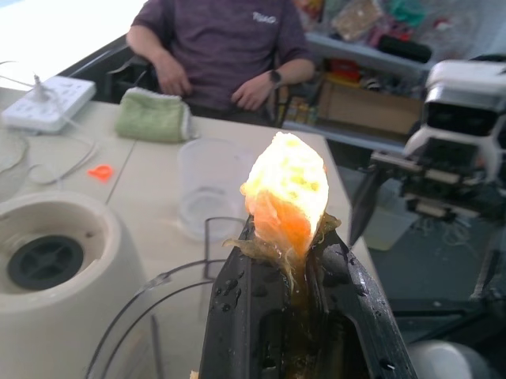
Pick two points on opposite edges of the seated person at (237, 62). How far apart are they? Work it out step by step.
Physical size ≈ 50.4 cm
Edges: (150, 62), (313, 62)
Size in pixels = 313 - 150 = 163 px
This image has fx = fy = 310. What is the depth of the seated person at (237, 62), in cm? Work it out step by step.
Distance = focal length × physical size / size in pixels = 310 × 50.4 / 163 = 95.9 cm
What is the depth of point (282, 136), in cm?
9.4
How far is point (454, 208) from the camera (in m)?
0.210
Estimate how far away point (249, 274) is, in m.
0.067
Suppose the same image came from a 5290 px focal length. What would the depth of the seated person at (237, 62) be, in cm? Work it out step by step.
Distance = focal length × physical size / size in pixels = 5290 × 50.4 / 163 = 1635.7 cm
